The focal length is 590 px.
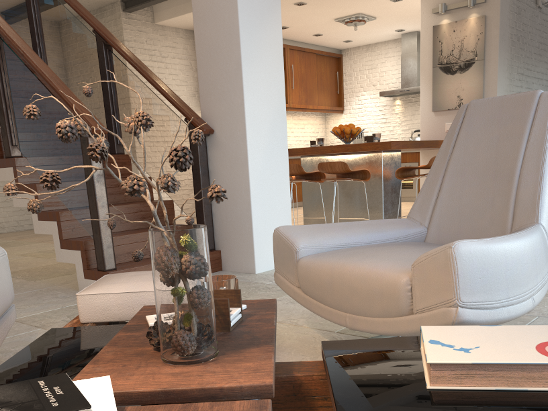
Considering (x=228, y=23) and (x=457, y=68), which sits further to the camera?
(x=457, y=68)

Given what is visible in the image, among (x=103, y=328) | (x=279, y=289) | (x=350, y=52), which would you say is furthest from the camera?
(x=350, y=52)

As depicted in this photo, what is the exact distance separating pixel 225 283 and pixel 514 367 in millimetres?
782

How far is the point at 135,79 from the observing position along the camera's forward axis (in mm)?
4858

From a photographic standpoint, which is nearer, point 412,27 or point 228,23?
point 228,23

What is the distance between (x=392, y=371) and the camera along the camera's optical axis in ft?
3.85

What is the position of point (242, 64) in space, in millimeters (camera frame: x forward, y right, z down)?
(4190, -213, -930)

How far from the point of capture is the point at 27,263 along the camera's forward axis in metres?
5.49

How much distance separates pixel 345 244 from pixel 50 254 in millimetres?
4403

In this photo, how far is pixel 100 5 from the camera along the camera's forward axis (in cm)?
883

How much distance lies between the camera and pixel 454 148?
257 centimetres

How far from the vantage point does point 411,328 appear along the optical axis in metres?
1.80

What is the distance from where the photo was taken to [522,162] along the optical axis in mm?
2273

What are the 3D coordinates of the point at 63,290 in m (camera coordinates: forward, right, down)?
(4.07, -1.47, 0.59)

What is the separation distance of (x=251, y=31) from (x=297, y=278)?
2421 mm

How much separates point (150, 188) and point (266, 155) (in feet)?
3.73

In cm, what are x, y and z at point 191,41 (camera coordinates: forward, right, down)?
(956, -125, -245)

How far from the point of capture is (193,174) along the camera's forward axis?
176 inches

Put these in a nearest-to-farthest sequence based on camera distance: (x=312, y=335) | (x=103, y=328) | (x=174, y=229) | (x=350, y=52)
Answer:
(x=174, y=229), (x=103, y=328), (x=312, y=335), (x=350, y=52)

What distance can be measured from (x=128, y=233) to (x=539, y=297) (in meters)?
3.03

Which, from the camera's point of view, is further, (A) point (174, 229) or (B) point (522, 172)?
(B) point (522, 172)

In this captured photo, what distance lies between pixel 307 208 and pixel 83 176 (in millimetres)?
3130

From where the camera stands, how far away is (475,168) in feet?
8.06
